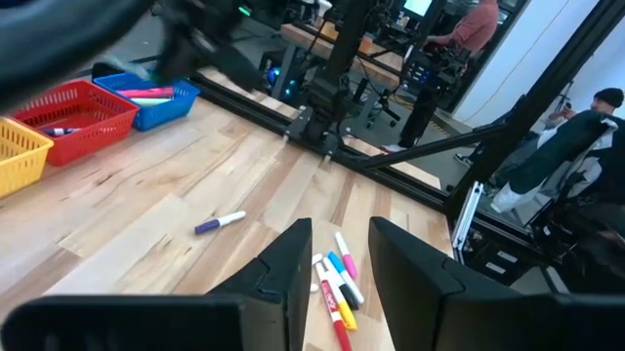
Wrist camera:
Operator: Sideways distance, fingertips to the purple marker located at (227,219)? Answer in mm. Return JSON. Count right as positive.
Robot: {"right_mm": -138}
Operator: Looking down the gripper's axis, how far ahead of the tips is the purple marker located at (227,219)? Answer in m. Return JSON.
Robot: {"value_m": 0.314}
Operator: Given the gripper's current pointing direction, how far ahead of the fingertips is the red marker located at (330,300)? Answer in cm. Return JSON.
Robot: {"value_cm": 23.9}
